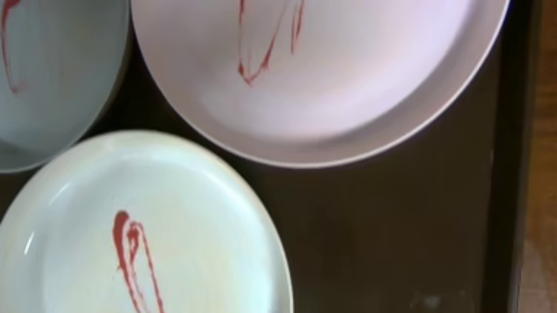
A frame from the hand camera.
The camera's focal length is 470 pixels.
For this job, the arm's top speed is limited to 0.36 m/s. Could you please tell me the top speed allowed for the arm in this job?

0.36 m/s

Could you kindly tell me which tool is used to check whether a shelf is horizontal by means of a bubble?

A spirit level

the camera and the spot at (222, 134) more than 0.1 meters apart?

yes

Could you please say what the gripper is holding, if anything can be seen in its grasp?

Nothing visible

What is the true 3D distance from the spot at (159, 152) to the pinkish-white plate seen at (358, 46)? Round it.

0.12 meters

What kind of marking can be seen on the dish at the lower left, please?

Thin red streaks

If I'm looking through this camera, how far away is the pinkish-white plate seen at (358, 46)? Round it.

0.25 meters

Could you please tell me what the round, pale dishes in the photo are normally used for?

They are normally used for serving or holding food.

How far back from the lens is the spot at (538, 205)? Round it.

0.23 meters

